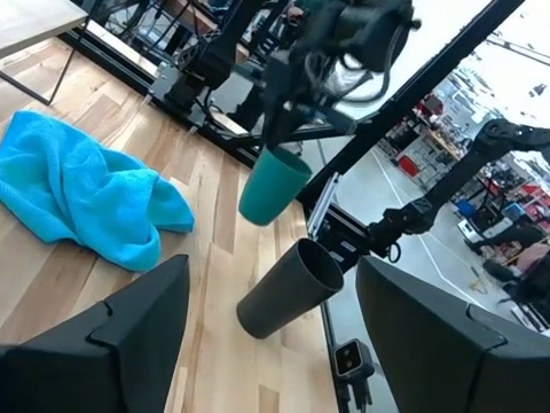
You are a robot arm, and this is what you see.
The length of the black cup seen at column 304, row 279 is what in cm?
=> 14.4 cm
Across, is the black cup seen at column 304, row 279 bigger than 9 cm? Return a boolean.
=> false
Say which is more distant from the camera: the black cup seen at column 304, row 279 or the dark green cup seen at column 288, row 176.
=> the dark green cup
